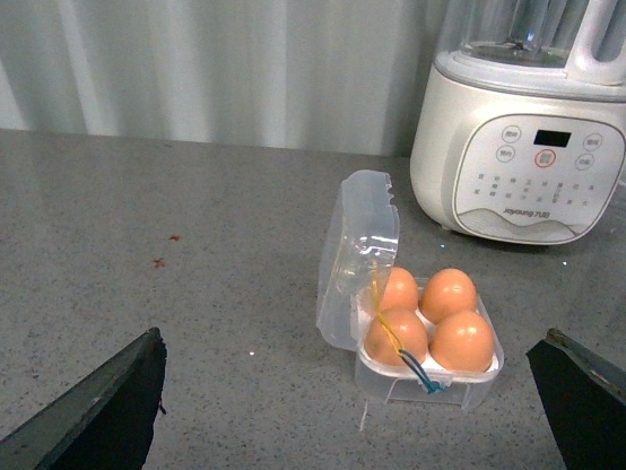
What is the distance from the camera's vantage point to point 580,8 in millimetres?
459

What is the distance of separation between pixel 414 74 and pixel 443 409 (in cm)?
50.0

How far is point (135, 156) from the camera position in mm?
681

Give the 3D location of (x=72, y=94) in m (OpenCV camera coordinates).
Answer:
(-0.373, -0.218, 0.699)

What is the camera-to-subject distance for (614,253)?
1.665ft

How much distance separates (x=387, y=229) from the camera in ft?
0.811

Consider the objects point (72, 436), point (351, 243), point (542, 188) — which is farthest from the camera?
point (542, 188)

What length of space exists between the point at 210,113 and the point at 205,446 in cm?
54.4

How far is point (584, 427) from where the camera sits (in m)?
0.083

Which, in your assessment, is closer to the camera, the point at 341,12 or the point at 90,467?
the point at 90,467

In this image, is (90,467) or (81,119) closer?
(90,467)

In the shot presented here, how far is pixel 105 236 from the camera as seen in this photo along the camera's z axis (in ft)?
1.553

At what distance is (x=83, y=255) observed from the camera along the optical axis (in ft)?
1.448

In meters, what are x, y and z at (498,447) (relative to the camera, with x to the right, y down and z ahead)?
(0.118, 0.136, 0.282)

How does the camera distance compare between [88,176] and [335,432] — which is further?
[88,176]

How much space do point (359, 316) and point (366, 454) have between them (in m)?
0.084

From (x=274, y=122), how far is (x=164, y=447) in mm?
531

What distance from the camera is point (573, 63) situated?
43.9cm

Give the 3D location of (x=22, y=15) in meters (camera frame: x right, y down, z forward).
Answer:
(-0.415, -0.313, 0.644)

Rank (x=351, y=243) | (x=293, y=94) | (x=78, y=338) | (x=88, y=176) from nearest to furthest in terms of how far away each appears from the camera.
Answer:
(x=351, y=243) < (x=78, y=338) < (x=88, y=176) < (x=293, y=94)

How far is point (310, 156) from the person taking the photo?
28.51 inches

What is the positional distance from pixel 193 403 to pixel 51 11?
621mm

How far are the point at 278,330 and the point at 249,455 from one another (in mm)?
113
